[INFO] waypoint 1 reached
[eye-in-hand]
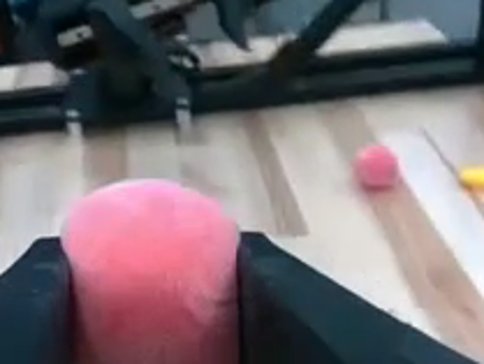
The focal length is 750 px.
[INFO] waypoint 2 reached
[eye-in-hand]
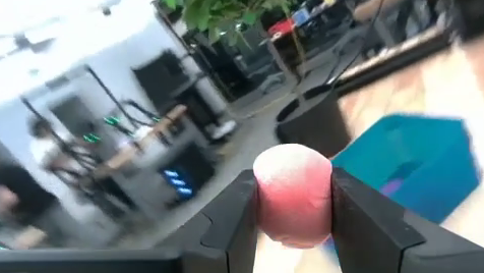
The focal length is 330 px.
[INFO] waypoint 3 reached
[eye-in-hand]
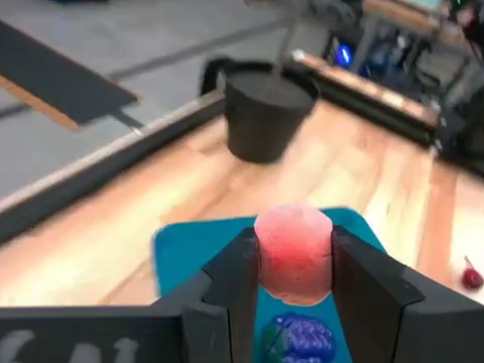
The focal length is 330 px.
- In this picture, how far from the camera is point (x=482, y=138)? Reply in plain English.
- Along the camera's viewing axis, point (x=482, y=138) is 0.514 metres out.
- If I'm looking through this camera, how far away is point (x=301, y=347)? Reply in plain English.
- Point (x=301, y=347) is at a depth of 0.217 metres.
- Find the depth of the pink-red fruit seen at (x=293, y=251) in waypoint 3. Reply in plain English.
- The depth at the pink-red fruit seen at (x=293, y=251) in waypoint 3 is 0.096 metres.
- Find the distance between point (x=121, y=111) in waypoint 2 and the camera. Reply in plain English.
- The z-distance from the camera to point (x=121, y=111) in waypoint 2 is 4.069 metres.
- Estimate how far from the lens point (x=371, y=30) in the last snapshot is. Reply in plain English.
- Along the camera's viewing axis, point (x=371, y=30) in the last snapshot is 1.768 metres out.
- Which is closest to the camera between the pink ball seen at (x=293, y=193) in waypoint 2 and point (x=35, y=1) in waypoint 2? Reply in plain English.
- For the pink ball seen at (x=293, y=193) in waypoint 2 versus point (x=35, y=1) in waypoint 2, closer to the camera is the pink ball seen at (x=293, y=193) in waypoint 2.
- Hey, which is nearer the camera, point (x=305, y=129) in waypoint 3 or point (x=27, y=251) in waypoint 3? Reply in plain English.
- Of point (x=305, y=129) in waypoint 3 and point (x=27, y=251) in waypoint 3, nearest the camera position is point (x=27, y=251) in waypoint 3.
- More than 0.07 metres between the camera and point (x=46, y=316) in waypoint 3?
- No.
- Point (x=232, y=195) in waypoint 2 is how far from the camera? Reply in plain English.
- The estimated depth of point (x=232, y=195) in waypoint 2 from the camera is 0.084 metres.
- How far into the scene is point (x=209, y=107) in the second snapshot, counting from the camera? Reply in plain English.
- From where the picture was taken, point (x=209, y=107) in the second snapshot is about 4.813 metres away.
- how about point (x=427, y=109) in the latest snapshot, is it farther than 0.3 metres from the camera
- Yes.
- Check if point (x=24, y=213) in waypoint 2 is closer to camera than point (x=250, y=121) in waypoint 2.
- Yes.
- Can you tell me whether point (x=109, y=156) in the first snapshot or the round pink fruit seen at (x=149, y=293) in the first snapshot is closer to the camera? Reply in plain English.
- Depth-wise, of point (x=109, y=156) in the first snapshot and the round pink fruit seen at (x=149, y=293) in the first snapshot, the nearer is the round pink fruit seen at (x=149, y=293) in the first snapshot.
